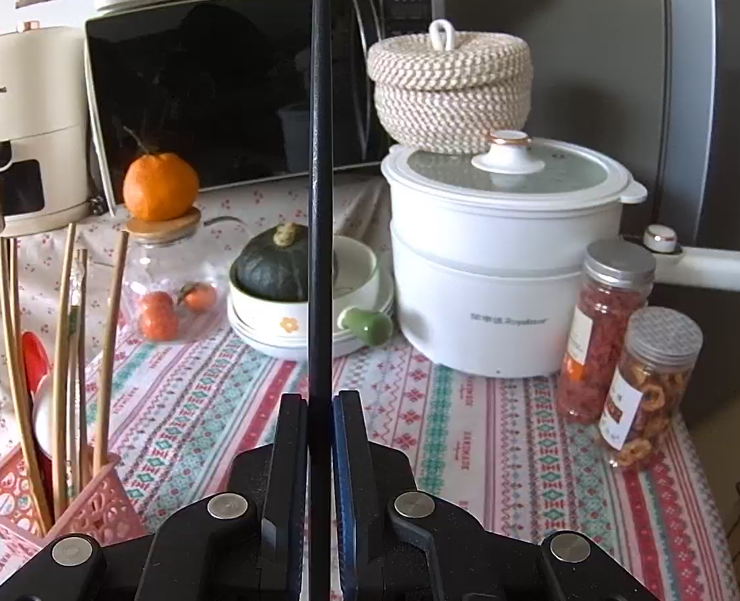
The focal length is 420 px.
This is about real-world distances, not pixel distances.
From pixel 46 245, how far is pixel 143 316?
9.40 inches

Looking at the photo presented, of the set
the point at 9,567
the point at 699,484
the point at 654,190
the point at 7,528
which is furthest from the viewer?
the point at 654,190

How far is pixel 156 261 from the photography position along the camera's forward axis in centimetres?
50.0

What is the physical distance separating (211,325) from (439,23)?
42.7 cm

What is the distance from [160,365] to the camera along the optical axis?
0.484 meters

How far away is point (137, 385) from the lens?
0.455 m

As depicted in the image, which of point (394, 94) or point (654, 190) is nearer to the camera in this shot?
point (394, 94)

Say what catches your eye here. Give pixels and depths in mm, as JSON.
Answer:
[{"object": "patterned tablecloth", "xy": [486, 451], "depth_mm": 386}]

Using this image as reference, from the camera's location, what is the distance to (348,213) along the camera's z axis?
728mm

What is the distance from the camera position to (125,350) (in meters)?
0.505

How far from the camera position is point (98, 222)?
0.628m

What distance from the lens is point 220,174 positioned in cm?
60.9

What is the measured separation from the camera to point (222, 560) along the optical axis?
2.82 inches

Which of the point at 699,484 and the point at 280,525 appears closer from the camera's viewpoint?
the point at 280,525

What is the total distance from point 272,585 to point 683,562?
342 millimetres

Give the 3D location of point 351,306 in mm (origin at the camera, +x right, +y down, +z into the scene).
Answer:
(-17, 6, 465)

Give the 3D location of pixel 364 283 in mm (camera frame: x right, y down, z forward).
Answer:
(-5, -16, 475)
